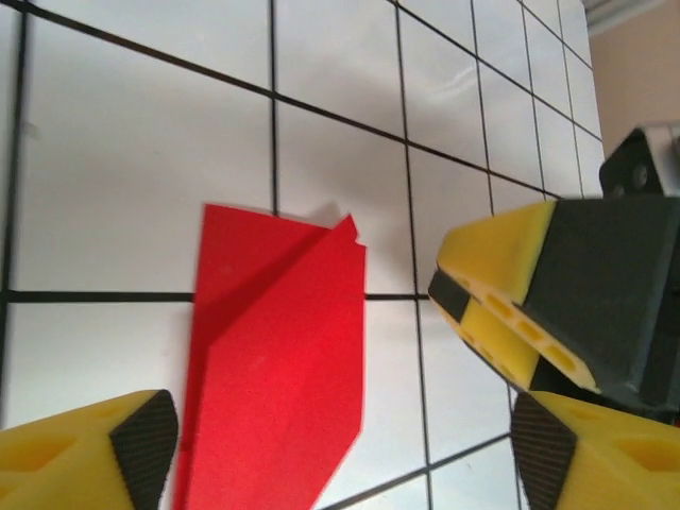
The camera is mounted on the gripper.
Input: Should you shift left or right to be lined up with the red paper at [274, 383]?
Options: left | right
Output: left
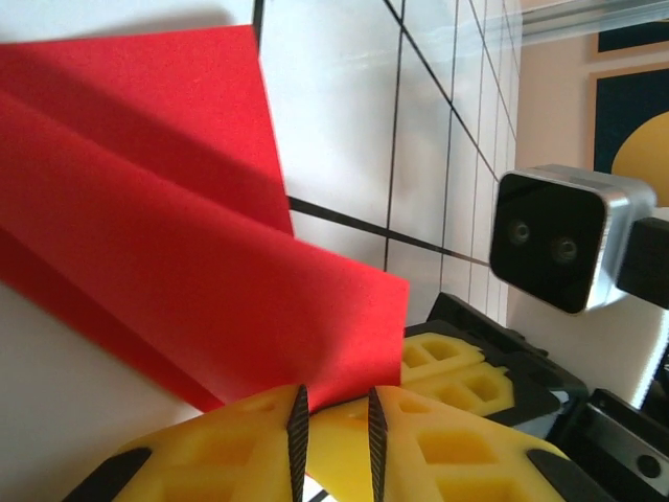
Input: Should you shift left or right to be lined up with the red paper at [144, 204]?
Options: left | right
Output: left
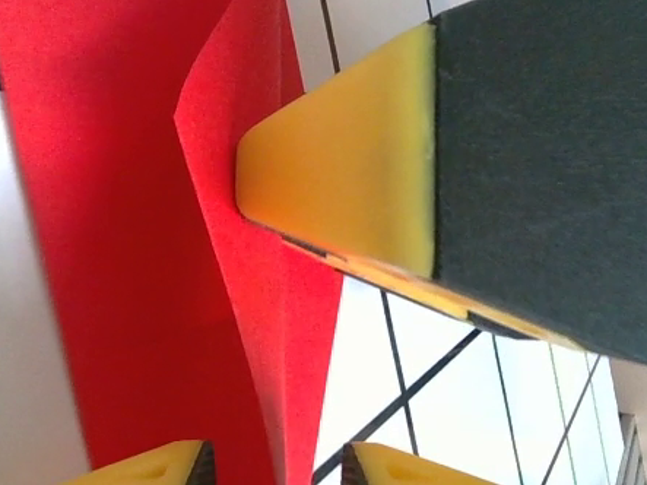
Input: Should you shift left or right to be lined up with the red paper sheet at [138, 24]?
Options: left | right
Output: left
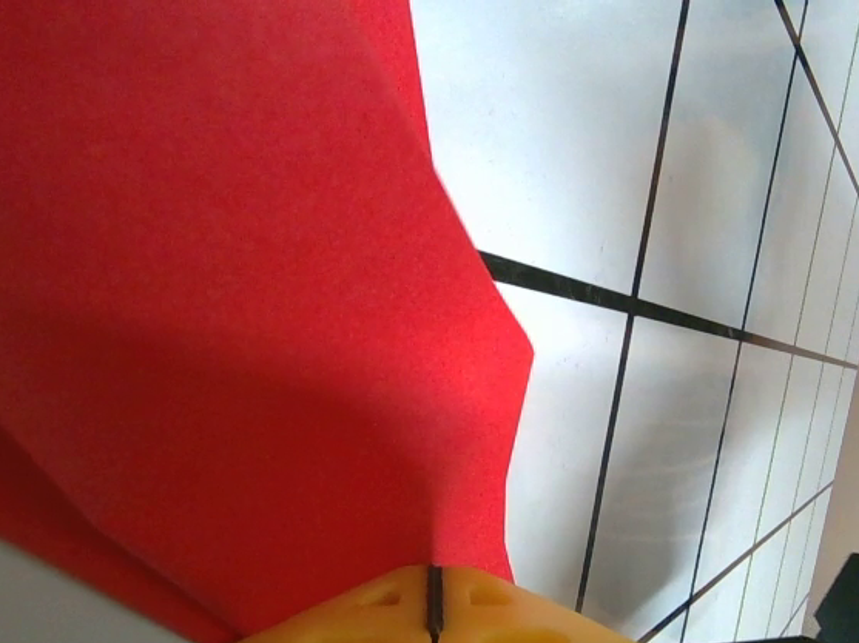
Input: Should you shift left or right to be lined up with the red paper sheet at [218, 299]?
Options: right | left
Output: left
